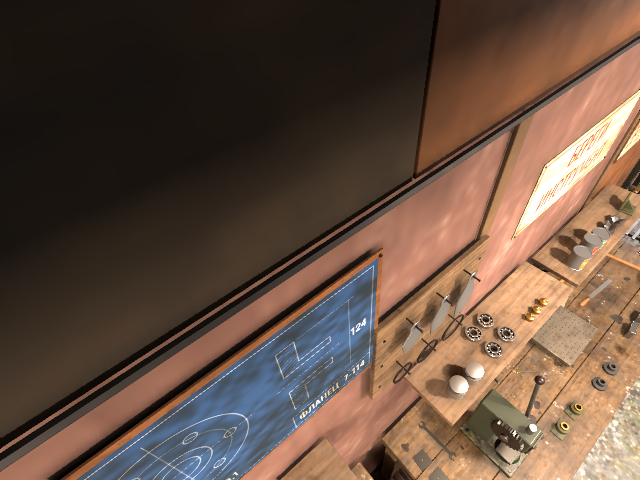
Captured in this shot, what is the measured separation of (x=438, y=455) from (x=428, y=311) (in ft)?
3.703

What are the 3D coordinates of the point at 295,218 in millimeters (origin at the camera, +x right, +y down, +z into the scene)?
(-35, -31, 514)

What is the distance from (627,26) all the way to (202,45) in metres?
1.197

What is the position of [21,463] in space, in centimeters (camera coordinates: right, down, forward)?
(-36.9, 27.6, 44.4)

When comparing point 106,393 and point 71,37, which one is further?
point 106,393

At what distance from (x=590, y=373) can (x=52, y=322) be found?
8.294 ft

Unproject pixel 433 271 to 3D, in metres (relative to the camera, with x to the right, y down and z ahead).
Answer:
(0.332, 0.092, 1.050)

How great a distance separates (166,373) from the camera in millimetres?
529

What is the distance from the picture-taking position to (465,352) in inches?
59.42

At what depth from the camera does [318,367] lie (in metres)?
0.826

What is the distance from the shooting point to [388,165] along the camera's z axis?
0.593 m

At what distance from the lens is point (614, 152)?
1855 millimetres

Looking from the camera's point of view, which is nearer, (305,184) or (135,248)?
(135,248)

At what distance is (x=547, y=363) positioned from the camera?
2075mm

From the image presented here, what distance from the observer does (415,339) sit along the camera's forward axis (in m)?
1.067

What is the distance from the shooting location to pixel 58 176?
0.968 feet

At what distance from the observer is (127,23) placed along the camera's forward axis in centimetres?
27.0

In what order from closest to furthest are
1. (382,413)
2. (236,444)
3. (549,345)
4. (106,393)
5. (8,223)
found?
(8,223) → (106,393) → (236,444) → (382,413) → (549,345)

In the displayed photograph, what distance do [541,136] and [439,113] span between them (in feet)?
1.993

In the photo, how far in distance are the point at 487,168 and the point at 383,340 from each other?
523 mm

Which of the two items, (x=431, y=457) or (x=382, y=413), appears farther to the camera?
(x=431, y=457)

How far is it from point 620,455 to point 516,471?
136.3 centimetres

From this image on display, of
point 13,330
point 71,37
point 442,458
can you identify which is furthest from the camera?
point 442,458
